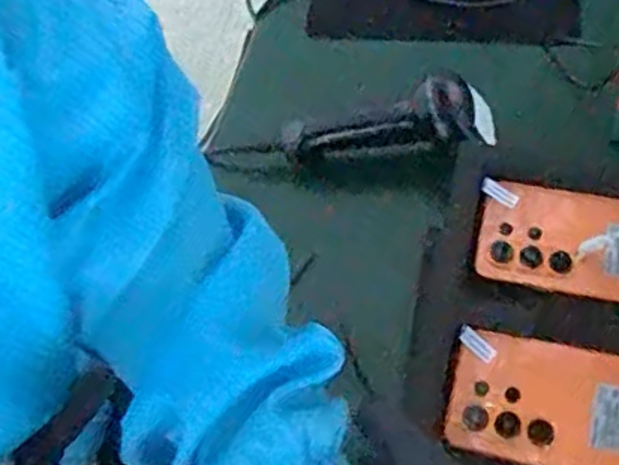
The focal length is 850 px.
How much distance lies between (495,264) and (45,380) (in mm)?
306

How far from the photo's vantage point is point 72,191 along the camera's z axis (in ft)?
1.089

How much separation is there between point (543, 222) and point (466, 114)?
12.4cm

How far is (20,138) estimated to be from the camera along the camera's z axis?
29.5 centimetres

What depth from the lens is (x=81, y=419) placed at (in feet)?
1.687

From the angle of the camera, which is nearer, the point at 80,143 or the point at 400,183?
the point at 80,143

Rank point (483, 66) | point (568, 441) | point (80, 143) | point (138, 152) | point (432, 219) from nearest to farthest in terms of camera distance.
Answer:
1. point (80, 143)
2. point (138, 152)
3. point (568, 441)
4. point (432, 219)
5. point (483, 66)

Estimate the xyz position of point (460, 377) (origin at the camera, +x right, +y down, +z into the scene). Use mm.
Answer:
(96, 91, 537)

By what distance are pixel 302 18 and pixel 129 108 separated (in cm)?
50.1

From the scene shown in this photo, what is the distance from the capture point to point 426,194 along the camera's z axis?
66.1cm

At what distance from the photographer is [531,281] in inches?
22.13

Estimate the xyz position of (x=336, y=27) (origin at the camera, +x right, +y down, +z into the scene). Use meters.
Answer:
(0.026, -0.195, 0.801)

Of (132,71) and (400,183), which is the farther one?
(400,183)

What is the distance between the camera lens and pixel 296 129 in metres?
0.705

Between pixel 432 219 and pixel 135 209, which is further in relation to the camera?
pixel 432 219

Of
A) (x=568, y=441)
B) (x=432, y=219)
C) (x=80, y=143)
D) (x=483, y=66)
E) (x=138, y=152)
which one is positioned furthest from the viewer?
(x=483, y=66)

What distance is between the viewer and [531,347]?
53.9 centimetres

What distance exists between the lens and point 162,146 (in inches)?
14.41

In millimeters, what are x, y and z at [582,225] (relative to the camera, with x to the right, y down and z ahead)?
(186, -4, 564)

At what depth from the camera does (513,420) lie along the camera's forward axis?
51.9 cm

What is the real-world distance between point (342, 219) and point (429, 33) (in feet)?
0.712

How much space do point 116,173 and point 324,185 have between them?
0.355 metres

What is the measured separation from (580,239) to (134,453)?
0.322 meters
